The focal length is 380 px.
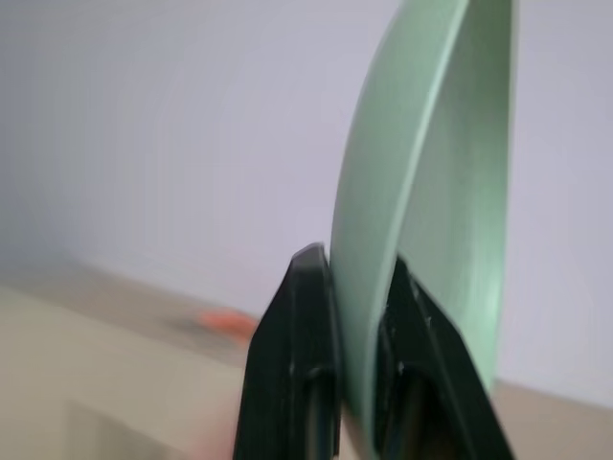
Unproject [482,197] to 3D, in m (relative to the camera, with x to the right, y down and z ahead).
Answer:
(0.091, -0.016, 0.190)

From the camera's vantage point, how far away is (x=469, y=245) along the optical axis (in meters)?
0.194

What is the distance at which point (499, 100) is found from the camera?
0.548ft

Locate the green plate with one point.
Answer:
(431, 201)

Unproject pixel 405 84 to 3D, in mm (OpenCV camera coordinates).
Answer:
(17, -24, 62)

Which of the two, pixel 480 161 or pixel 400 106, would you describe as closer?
pixel 400 106

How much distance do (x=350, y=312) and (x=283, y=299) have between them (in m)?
0.012

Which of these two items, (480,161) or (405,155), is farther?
(480,161)

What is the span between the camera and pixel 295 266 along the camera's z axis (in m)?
0.073

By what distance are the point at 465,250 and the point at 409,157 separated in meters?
0.150

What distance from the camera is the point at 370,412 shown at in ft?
0.213

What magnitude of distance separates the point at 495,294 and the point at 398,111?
0.170 meters

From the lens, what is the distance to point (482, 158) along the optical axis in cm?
18.3

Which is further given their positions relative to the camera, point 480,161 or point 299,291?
point 480,161

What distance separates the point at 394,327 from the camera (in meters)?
0.061

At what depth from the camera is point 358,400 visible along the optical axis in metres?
0.065

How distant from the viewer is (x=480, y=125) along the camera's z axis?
173mm

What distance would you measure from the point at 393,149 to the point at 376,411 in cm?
4.4
